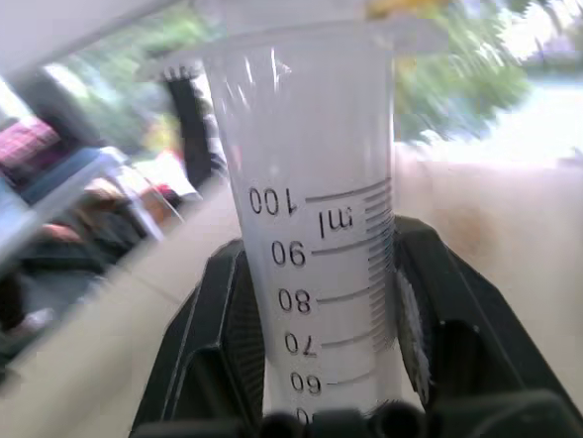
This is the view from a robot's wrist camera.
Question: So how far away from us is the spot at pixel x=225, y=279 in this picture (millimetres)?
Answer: 75

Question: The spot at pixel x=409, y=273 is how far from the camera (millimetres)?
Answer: 74

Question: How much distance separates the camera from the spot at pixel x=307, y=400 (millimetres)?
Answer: 86

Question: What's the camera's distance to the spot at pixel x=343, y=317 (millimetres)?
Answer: 79

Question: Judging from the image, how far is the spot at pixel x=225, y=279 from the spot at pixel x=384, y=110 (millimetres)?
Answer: 44

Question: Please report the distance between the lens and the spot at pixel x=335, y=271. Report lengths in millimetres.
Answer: 75

